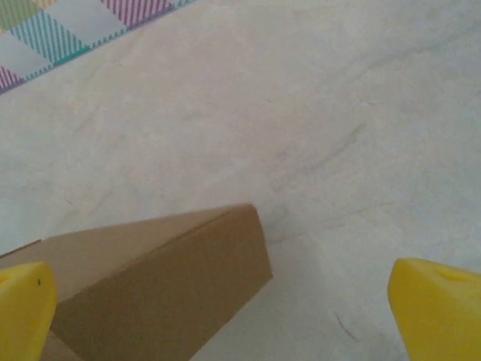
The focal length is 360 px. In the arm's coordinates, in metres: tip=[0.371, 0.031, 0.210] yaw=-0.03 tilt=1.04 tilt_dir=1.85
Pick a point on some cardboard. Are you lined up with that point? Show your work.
Cardboard: at (149, 288)
Going straight down, the gripper lands at: (355, 315)
Gap right in the image ~ -0.060 m
Gap up in the image ~ 0.006 m
Image right, in the arm's axes = (cos(yaw), sin(yaw)) = (cos(-0.03), sin(-0.03)) = (1.000, -0.030)
Image up, in the arm's axes = (-sin(yaw), cos(yaw)) = (0.030, 1.000)
Move = gap right * image right + gap up * image up = -0.060 * (1.000, -0.030) + 0.006 * (0.030, 1.000) = (-0.060, 0.008) m
Goal = tip + move = (0.371, 0.031) + (-0.060, 0.008) = (0.311, 0.039) m
Length of the move = sqrt((-0.060)**2 + 0.008**2) = 0.061 m
Lined up (within 0.02 m)? 0.061 >= 0.02, so no
